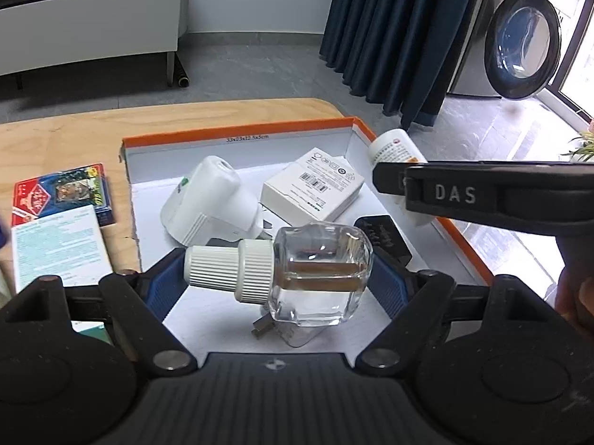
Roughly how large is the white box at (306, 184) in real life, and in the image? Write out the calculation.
Actual span ≈ 6.3 cm
Opposite edges: (287, 165), (338, 216)
Span in the image = √((338 - 287)² + (216 - 165)²) = 72 px
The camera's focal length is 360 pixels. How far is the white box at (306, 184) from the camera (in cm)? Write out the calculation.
Depth = focal length × actual span / span in the image = 360 × 6.3 / 72 = 31.5 cm
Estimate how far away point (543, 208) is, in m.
0.08
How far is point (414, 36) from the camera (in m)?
1.10
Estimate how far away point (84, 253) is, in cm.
20.7
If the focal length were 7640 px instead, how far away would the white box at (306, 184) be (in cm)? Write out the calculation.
Depth = focal length × actual span / span in the image = 7640 × 6.3 / 72 = 668.5 cm
